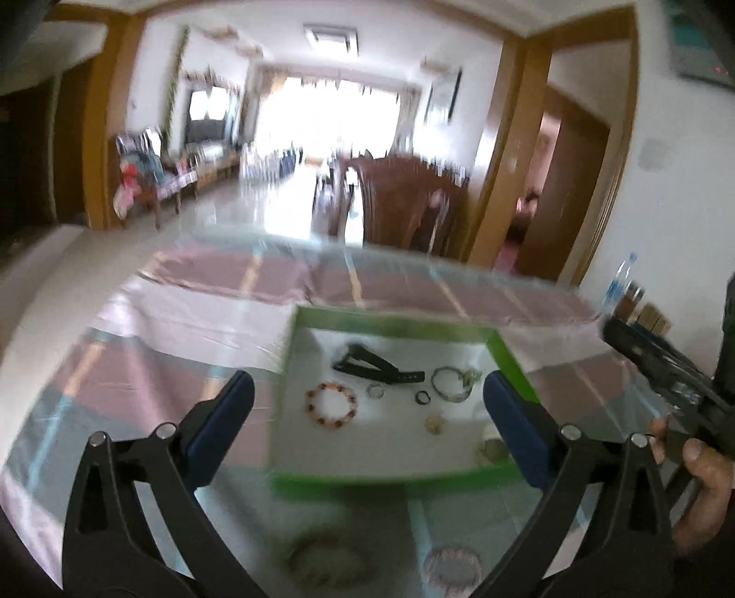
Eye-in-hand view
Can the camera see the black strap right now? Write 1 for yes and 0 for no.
1
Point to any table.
(138,368)
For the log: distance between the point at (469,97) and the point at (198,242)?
roughly 3.35m
